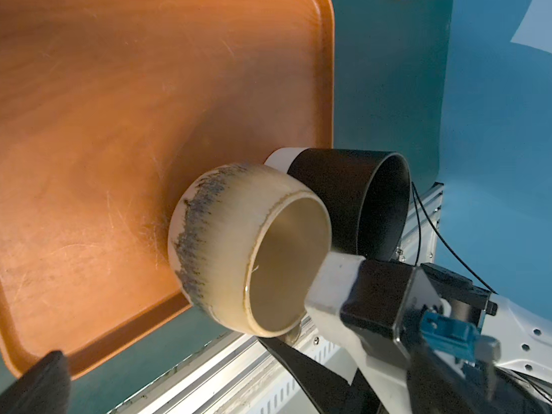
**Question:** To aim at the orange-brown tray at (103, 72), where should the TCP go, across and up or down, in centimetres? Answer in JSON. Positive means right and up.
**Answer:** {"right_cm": -7.4, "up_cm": 4.6}

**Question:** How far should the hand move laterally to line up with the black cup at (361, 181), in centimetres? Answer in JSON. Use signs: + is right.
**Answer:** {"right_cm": 8.8}

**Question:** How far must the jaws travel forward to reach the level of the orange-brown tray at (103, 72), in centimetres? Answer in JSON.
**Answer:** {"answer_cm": 13.6}

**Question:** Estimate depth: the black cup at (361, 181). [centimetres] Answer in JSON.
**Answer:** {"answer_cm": 23.1}

